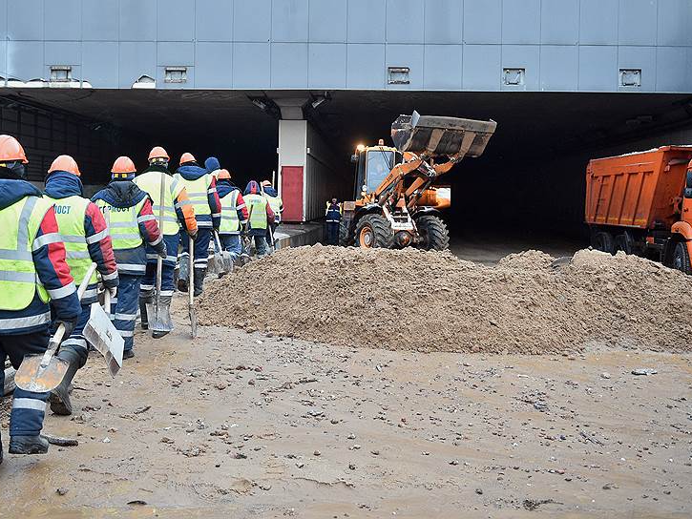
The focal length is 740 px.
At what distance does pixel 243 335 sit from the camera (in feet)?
30.2

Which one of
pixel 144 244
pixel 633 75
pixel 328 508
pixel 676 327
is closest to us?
pixel 328 508

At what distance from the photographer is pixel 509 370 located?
795 cm

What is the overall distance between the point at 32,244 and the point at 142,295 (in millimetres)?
4339

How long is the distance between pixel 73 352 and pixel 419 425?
2.71 metres

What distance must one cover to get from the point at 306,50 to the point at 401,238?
9104 millimetres

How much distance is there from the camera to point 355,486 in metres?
4.66

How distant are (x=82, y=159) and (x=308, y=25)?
45.8ft

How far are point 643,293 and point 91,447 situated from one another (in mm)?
7732

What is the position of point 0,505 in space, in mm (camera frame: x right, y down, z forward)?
(-1969, 1401, 4256)

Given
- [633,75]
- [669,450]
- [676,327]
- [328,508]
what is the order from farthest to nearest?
[633,75] → [676,327] → [669,450] → [328,508]

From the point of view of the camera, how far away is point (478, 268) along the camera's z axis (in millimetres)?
10322

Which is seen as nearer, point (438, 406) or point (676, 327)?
point (438, 406)

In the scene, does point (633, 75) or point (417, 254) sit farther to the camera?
point (633, 75)

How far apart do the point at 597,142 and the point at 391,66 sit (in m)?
13.5

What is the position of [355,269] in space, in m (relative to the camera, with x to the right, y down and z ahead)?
(0.13, 0.13, 9.98)

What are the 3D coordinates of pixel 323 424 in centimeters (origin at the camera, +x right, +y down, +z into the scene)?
(-18, 132, 594)

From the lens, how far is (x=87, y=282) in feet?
19.0

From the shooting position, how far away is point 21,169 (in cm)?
473

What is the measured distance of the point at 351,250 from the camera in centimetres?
1110

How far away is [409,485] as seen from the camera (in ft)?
15.5

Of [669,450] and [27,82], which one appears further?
[27,82]

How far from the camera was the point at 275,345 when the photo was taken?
28.6 feet
